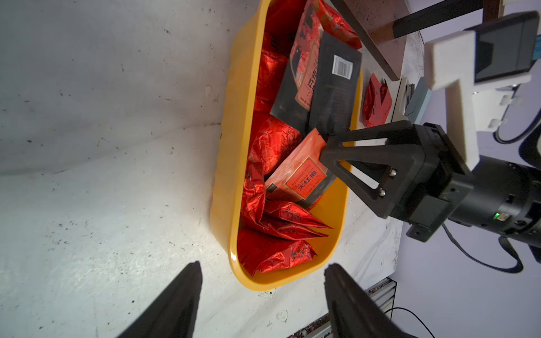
Pixel x=397, y=253 sits 25.9 inches from the camera.
In camera coordinates, pixel x=479, y=210 has a depth of 5.9 inches.
The depth of pixel x=81, y=34 is 4.8 inches.
The distance between the camera and pixel x=258, y=188 comes out to 6.0 inches.
